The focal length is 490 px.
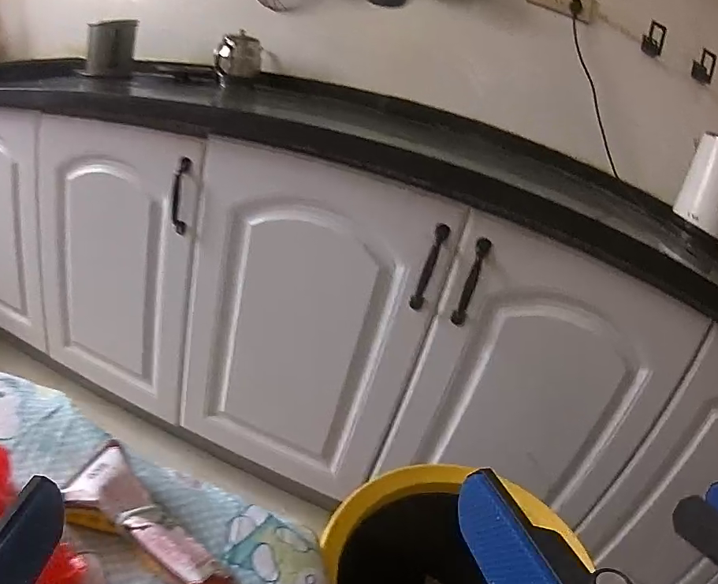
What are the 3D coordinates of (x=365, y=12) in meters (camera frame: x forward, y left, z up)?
(1.064, -0.050, 0.690)

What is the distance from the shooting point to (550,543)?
0.263ft

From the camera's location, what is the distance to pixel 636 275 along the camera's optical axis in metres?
0.576

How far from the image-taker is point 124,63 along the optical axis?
3.401ft

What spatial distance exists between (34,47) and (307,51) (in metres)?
1.054

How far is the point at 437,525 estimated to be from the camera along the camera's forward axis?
446 mm

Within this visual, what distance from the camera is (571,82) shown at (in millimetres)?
994

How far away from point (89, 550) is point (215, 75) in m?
1.188

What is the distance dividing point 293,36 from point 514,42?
546 mm

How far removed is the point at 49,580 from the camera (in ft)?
0.516

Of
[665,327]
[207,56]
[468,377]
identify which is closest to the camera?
[665,327]

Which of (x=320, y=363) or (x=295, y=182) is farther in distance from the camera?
(x=320, y=363)

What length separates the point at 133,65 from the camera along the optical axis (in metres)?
1.088

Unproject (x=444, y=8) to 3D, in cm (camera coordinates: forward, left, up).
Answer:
(101.0, -23.7, 67.3)

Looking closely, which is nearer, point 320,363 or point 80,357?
point 320,363

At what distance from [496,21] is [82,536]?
47.34 inches

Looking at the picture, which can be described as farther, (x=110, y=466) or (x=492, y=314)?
(x=492, y=314)

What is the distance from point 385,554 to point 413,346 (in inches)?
12.96

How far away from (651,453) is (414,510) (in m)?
0.481

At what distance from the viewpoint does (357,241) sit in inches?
26.93

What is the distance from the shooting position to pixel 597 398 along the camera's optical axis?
0.653 metres

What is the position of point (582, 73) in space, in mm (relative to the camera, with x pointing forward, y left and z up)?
(976, -544, 513)

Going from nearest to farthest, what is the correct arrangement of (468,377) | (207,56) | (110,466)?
(110,466) < (468,377) < (207,56)
